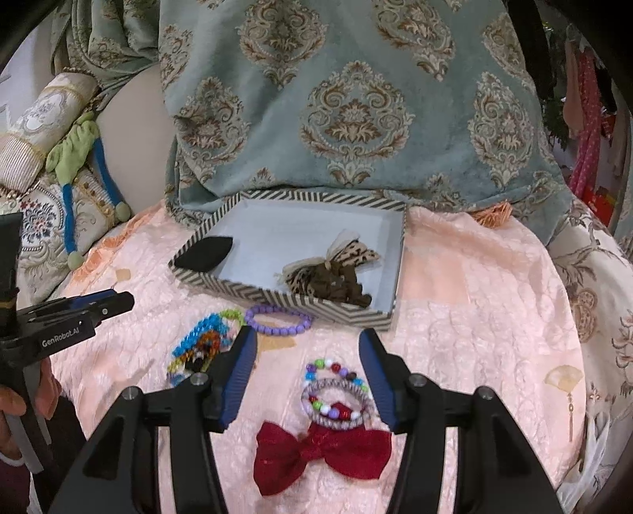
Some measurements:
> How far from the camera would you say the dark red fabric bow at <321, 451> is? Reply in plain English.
It's 14.7 cm away.
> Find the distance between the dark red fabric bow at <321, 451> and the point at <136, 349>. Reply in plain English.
Around 26.8 cm.
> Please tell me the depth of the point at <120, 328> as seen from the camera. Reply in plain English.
Roughly 27.5 cm.
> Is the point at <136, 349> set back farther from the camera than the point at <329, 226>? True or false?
False
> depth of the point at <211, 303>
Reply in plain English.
It's 30.7 cm away.
